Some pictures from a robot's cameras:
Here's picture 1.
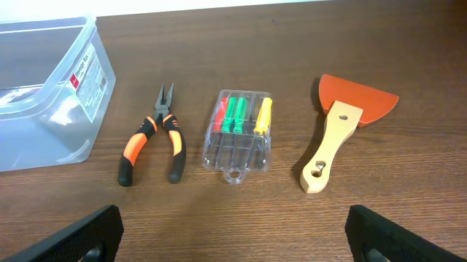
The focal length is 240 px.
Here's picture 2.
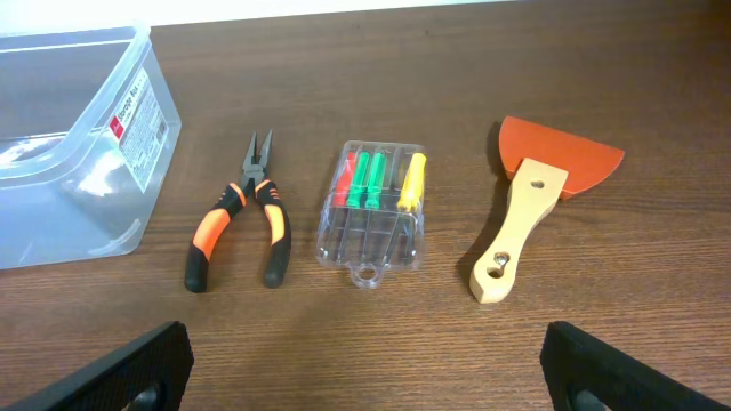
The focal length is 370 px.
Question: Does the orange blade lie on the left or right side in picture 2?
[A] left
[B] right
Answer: B

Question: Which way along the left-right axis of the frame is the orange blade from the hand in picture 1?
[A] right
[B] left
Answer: A

